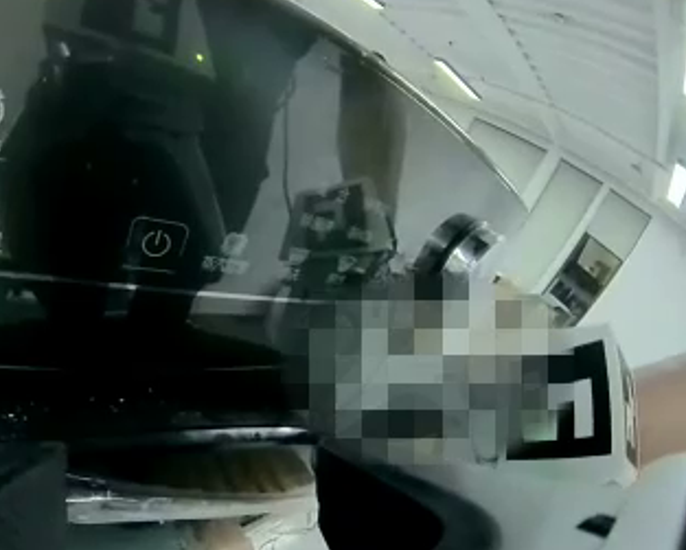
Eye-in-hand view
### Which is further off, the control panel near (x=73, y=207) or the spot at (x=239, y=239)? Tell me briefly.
Probably the spot at (x=239, y=239).

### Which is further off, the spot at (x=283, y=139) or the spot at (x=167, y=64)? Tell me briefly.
Probably the spot at (x=283, y=139).

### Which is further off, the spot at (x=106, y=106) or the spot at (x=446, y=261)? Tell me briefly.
Probably the spot at (x=446, y=261).

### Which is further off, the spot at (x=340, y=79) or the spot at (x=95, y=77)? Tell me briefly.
Probably the spot at (x=340, y=79).

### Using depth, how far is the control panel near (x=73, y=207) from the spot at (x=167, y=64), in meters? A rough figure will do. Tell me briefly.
I get 0.04 metres.

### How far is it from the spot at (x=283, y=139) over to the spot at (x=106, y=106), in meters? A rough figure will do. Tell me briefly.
Looks like 0.05 metres.

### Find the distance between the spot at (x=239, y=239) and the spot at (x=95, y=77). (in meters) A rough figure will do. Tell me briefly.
~0.07 metres

